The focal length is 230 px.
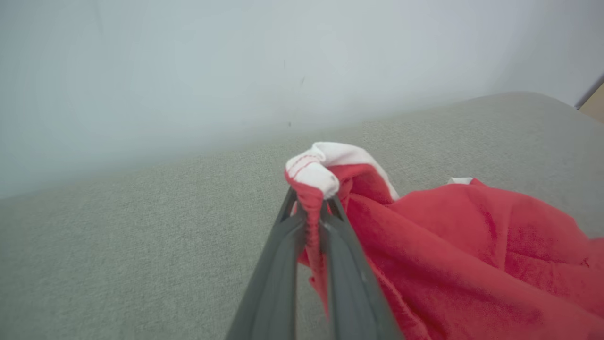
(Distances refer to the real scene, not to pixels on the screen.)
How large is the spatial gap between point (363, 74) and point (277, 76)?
0.183 m

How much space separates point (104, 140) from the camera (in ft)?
1.245

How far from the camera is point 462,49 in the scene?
1.686 ft

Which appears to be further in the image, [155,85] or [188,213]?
[155,85]

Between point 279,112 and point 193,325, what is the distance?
1.272 feet

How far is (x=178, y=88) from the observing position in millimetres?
367

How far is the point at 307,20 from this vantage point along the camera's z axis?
367 mm

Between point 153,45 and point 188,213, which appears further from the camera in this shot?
point 153,45

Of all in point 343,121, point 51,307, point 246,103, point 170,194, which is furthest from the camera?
point 343,121

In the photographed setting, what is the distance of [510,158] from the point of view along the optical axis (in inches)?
12.08

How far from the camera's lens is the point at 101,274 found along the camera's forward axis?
0.592ft

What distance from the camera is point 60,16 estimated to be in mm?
260

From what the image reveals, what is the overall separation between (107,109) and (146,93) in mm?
67

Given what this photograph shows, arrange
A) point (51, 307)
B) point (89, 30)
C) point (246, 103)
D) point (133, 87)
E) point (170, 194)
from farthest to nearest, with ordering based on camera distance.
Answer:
point (246, 103)
point (133, 87)
point (89, 30)
point (170, 194)
point (51, 307)

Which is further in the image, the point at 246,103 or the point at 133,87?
the point at 246,103

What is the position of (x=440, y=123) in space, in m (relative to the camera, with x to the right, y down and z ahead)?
(0.223, -0.091, 0.367)

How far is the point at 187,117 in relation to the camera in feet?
1.325

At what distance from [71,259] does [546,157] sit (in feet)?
1.895

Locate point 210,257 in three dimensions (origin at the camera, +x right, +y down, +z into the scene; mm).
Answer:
(-78, 65, 193)

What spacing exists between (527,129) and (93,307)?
609 millimetres

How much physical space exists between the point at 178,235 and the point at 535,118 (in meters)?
0.614

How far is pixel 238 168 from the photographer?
27.8 cm

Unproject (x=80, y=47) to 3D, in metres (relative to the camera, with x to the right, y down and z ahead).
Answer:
(-0.297, -0.178, 0.288)
